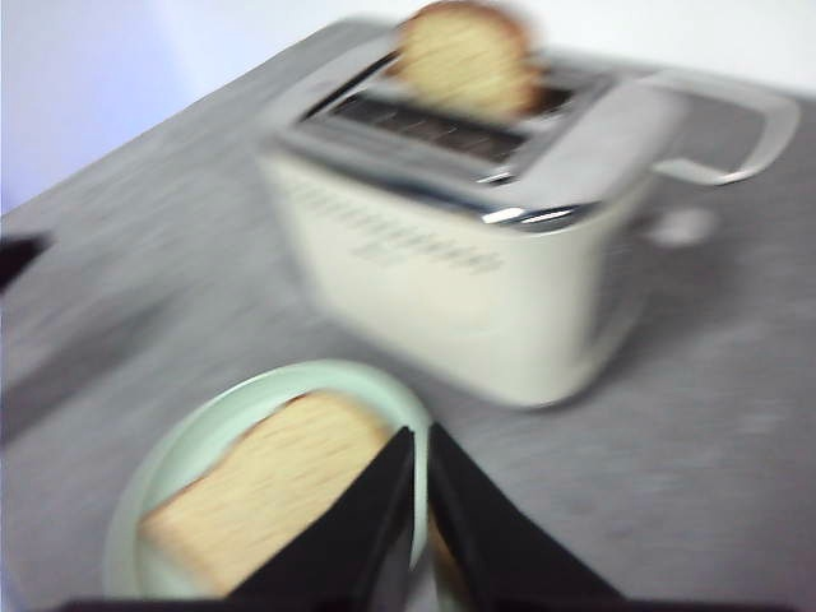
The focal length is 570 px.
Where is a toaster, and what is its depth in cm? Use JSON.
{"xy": [472, 242], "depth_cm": 29.9}
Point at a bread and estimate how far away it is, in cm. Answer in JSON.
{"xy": [296, 462], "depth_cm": 38.2}
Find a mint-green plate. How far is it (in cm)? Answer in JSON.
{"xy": [137, 570], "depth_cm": 36.3}
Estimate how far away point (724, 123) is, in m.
0.604
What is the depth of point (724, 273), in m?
0.470
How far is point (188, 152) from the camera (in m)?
0.744
